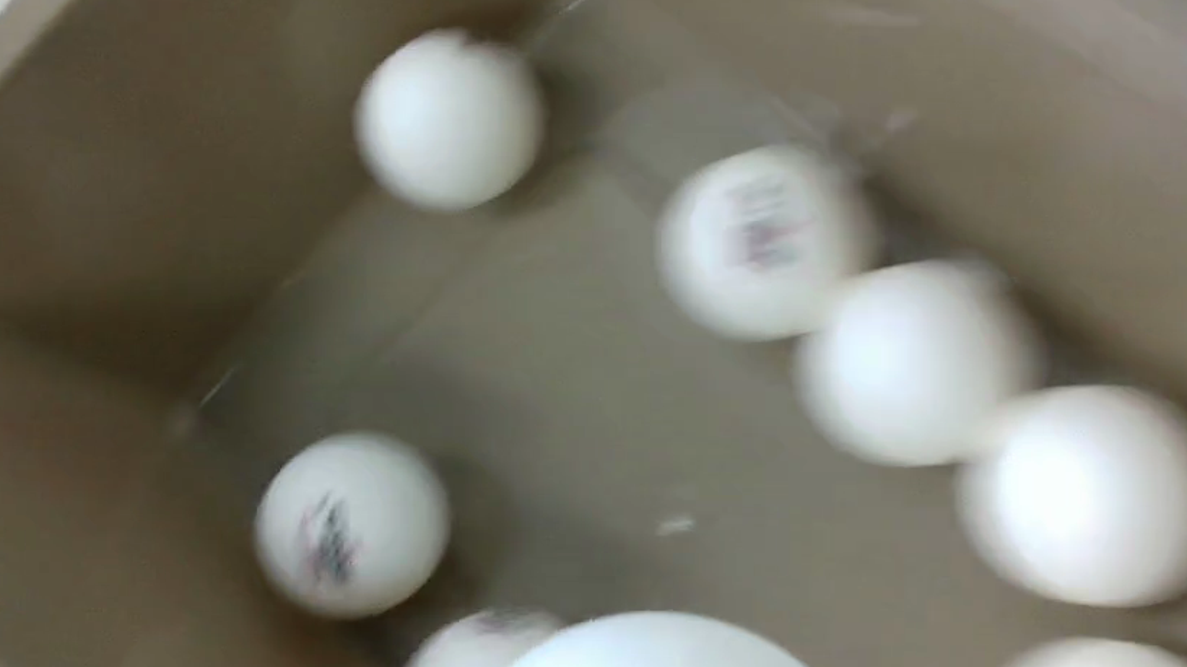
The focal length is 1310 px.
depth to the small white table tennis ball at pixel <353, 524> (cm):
28
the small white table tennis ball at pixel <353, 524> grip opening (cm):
4
